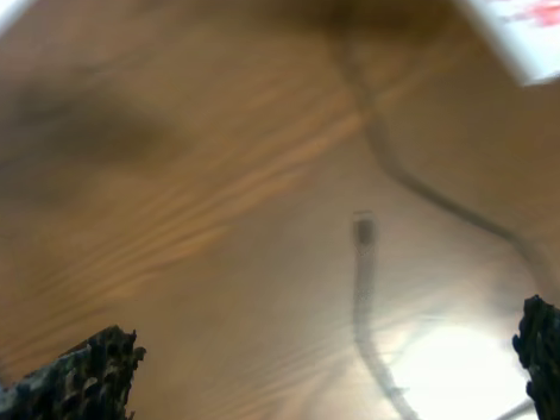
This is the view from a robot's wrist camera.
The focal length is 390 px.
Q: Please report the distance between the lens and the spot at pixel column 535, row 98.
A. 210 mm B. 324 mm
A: B
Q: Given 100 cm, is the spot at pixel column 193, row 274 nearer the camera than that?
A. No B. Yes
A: B
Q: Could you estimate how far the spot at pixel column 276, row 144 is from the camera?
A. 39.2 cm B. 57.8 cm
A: A
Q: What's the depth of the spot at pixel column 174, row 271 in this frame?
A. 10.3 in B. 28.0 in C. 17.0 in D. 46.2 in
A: C
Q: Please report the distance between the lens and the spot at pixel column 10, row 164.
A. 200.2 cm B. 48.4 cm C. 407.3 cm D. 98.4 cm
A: B
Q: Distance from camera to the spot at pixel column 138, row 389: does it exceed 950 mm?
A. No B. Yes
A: A
